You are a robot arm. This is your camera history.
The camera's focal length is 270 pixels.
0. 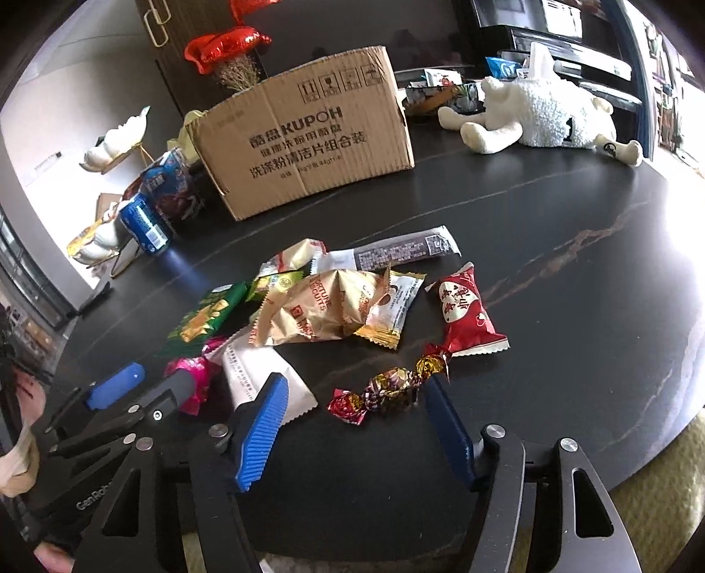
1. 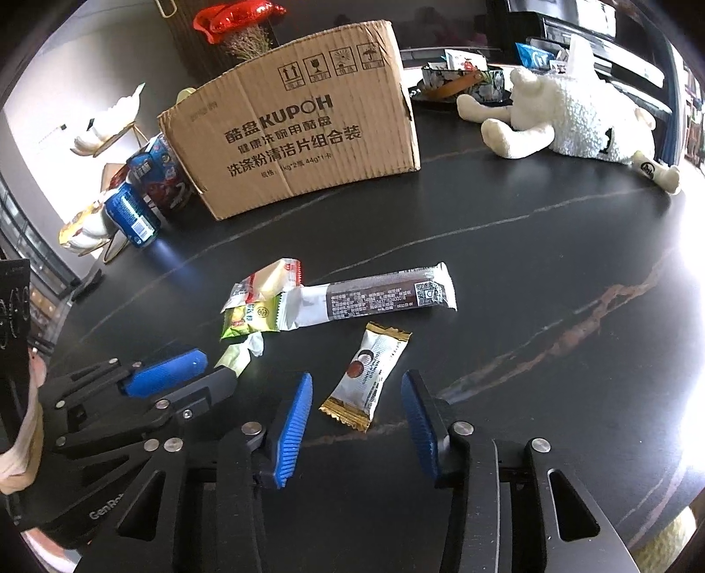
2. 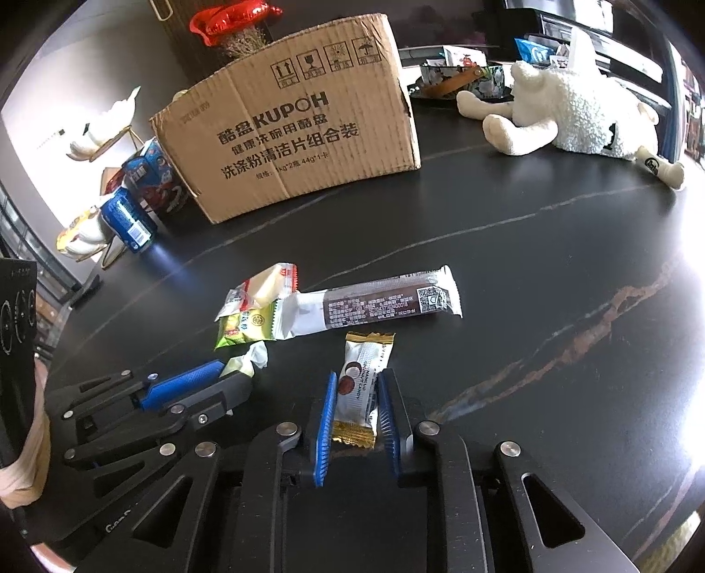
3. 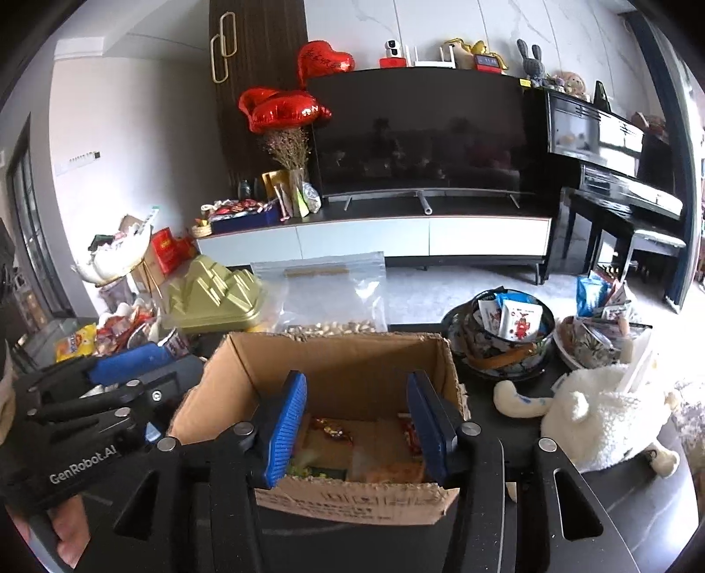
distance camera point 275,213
131.8 centimetres, roughly.
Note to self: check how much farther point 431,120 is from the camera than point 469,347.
Estimated 75.7 centimetres.
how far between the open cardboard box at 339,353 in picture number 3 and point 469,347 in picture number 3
Approximately 22.2 centimetres.
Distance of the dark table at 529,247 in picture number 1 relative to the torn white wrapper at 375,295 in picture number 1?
Around 11.6 centimetres, point to point.
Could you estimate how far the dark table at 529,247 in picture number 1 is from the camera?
15.9 centimetres from the camera.
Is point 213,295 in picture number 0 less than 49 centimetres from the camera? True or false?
true
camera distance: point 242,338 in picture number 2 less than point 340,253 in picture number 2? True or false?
true
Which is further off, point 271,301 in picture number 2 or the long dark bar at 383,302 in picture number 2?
Point 271,301 in picture number 2 is the more distant one.
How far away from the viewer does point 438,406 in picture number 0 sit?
9.5 centimetres or so.
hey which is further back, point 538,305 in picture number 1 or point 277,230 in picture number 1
Point 277,230 in picture number 1 is further away.
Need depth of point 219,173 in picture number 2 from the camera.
The depth is 21.7 centimetres.
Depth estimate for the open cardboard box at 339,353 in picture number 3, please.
That's 27.3 centimetres.
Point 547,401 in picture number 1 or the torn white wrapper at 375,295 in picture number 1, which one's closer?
Point 547,401 in picture number 1 is nearer the lens.
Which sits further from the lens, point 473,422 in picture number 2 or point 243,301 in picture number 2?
Point 243,301 in picture number 2 is farther.
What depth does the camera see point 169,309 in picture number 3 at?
40.5 centimetres, roughly.
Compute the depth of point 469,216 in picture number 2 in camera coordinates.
The camera is 18.0 centimetres from point 469,216 in picture number 2.
